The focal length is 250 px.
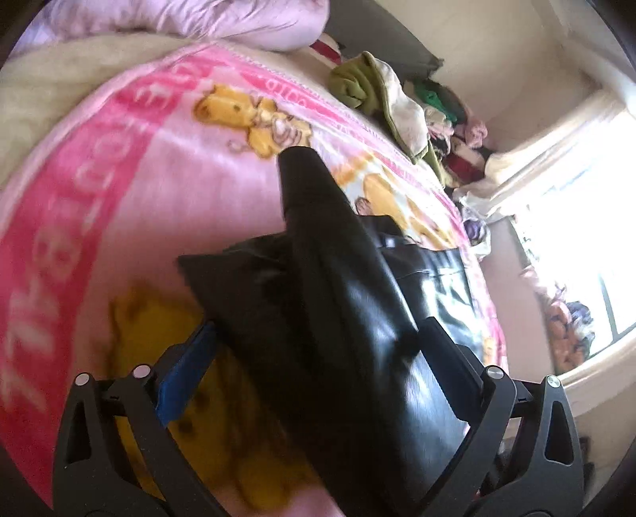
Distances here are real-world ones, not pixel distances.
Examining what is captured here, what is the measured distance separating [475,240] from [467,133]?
82.1cm

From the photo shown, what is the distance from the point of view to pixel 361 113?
0.796 metres

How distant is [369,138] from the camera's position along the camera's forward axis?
0.611 metres

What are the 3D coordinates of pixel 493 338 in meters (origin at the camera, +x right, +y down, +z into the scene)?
(0.499, 0.241, 0.535)

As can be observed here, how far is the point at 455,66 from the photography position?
1.505m

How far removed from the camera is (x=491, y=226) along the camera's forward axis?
1766mm

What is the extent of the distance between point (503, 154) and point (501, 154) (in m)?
0.019

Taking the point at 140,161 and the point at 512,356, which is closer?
the point at 140,161

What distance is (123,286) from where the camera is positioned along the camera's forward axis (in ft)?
0.431

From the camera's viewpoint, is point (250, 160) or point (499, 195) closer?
point (250, 160)

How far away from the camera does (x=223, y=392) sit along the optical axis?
0.458ft

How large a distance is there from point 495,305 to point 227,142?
203.7cm

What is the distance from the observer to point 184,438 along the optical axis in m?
0.104

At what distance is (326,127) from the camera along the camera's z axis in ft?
1.505

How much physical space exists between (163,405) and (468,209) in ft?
6.691

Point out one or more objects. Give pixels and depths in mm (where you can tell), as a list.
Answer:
- window (588,239)
- pink bear-print blanket (130,168): 165 mm

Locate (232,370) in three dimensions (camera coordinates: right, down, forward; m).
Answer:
(-0.060, 0.083, 0.154)

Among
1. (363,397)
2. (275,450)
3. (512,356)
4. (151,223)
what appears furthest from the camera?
(512,356)
